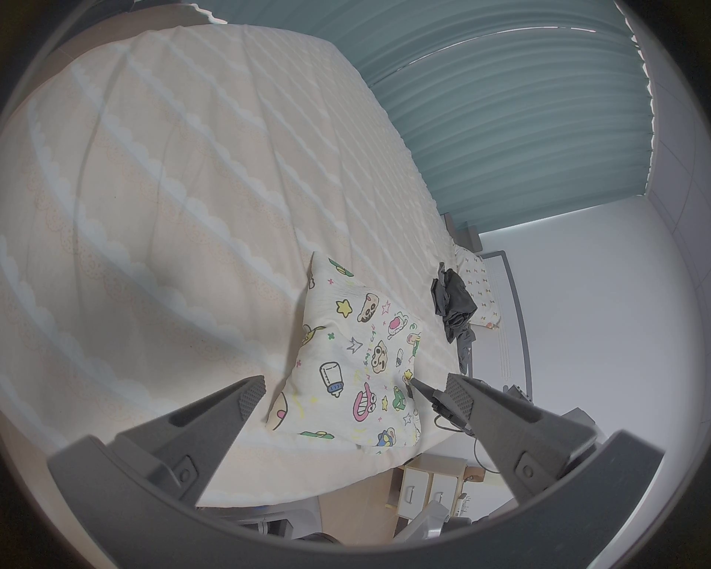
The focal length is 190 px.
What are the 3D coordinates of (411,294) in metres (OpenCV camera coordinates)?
(0.155, 0.027, 0.509)

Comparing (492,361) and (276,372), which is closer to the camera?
(276,372)

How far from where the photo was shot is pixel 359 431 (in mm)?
193

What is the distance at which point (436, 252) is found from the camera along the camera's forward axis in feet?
2.89

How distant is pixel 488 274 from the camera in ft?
4.94

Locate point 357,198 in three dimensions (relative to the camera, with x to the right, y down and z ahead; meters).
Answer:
(0.007, -0.178, 0.376)

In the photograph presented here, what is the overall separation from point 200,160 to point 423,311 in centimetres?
59.8

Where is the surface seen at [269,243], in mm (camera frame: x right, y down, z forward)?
(-93, -44, 197)

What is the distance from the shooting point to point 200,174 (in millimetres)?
141

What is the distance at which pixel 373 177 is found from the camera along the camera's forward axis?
1.549ft

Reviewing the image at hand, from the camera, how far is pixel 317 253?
25.3cm

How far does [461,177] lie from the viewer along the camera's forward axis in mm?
1341

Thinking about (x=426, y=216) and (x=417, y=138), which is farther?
(x=417, y=138)

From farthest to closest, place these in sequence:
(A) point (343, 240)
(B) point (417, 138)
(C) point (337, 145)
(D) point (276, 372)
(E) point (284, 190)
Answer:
(B) point (417, 138) → (C) point (337, 145) → (A) point (343, 240) → (E) point (284, 190) → (D) point (276, 372)

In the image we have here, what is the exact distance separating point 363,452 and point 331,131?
1.984 feet

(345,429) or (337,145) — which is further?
(337,145)

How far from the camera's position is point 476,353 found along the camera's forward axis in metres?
1.26

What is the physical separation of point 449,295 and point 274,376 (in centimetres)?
77.1

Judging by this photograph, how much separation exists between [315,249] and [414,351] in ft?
0.94

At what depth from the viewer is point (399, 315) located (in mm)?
335

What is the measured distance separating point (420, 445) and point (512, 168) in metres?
1.89

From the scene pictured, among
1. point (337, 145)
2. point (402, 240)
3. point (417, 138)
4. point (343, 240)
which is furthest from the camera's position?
point (417, 138)

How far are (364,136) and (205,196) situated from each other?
53.3 centimetres
